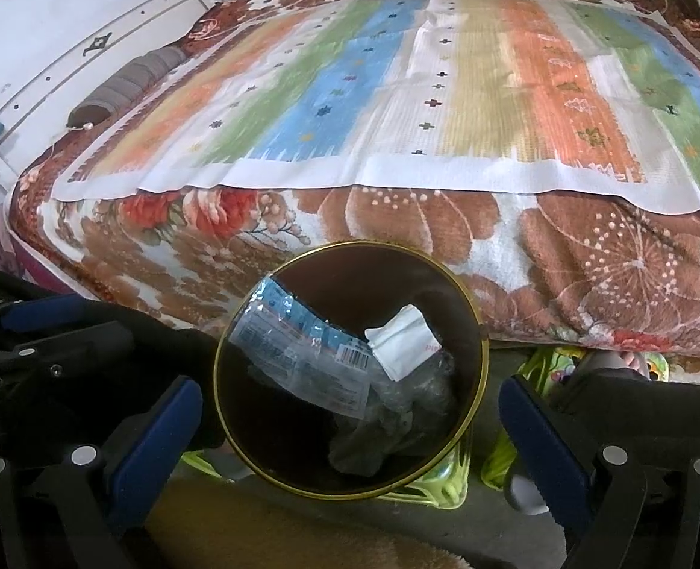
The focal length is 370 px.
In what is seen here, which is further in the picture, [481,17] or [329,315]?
[481,17]

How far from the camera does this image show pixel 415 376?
381 millimetres

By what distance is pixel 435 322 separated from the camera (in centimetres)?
38.3

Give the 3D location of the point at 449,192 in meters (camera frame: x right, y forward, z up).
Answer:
(0.088, 0.314, 0.081)

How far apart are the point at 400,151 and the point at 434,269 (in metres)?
0.121

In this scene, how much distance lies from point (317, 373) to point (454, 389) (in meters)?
0.154

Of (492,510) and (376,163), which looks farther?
(492,510)

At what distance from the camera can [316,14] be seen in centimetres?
83.8

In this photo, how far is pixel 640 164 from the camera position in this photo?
274mm

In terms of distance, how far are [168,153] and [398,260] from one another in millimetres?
390

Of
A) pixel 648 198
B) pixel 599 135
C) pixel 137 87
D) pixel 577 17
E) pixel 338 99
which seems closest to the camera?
pixel 648 198

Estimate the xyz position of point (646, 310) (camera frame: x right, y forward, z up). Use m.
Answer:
(0.287, 0.274, -0.026)

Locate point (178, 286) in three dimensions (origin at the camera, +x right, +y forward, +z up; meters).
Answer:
(-0.303, 0.605, -0.004)

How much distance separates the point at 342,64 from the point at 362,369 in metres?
0.488

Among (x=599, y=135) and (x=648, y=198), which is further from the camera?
(x=599, y=135)

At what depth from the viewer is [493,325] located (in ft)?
1.258

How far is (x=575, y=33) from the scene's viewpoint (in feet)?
1.637

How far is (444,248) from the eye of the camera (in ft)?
1.081

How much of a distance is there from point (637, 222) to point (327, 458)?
1.451 feet

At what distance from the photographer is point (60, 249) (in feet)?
2.007

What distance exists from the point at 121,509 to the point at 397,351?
322mm

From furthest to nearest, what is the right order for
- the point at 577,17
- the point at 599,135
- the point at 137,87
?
the point at 137,87
the point at 577,17
the point at 599,135

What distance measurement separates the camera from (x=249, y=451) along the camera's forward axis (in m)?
0.277
